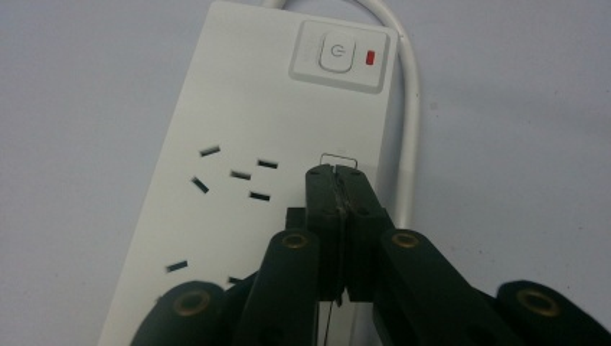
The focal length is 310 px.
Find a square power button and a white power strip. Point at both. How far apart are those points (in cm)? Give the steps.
Square power button: at (340, 52), depth ≈ 12.7 cm
White power strip: at (286, 98), depth ≈ 12.5 cm
Difference in the image plane ≈ 2.9 cm
Depth difference = 12.7 - 12.5 = 0.2 cm
Distance = √(difference in the image plane² + depth difference²) = √(2.9² + 0.2²) = 2.9 cm
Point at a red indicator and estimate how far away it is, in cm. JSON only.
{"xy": [369, 52], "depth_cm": 12.7}
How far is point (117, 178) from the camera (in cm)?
14.5
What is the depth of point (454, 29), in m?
0.159
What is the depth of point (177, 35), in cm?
16.2
